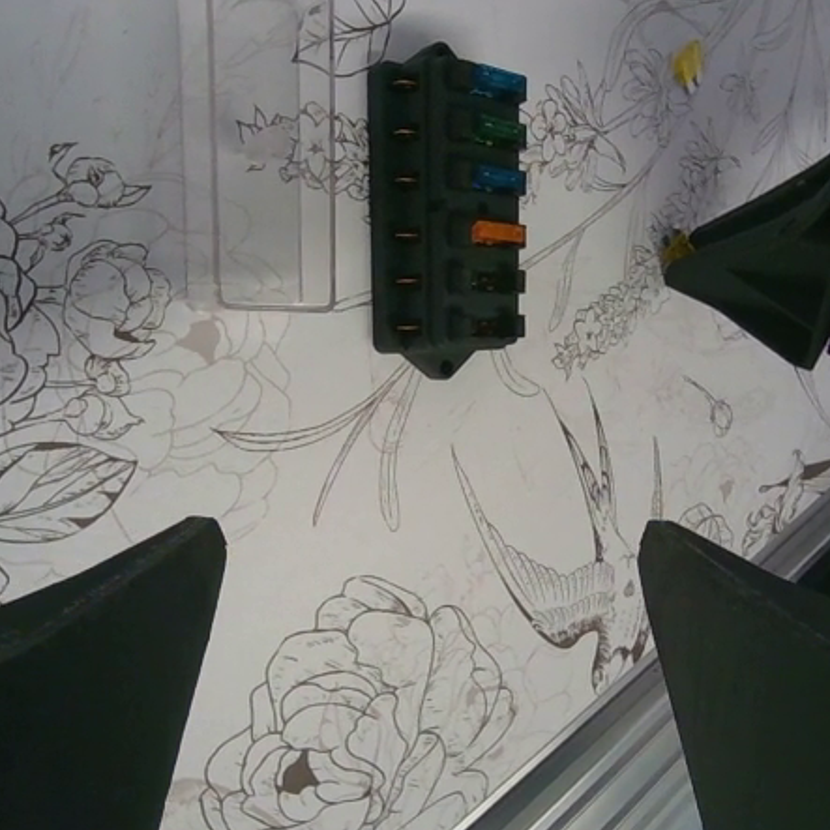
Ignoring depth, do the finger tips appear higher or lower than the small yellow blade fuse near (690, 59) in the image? lower
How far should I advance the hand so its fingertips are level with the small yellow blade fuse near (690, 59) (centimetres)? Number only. 27.6
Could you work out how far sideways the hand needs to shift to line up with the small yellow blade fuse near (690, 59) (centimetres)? right: 12.6
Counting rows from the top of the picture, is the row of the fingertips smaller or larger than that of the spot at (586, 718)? smaller
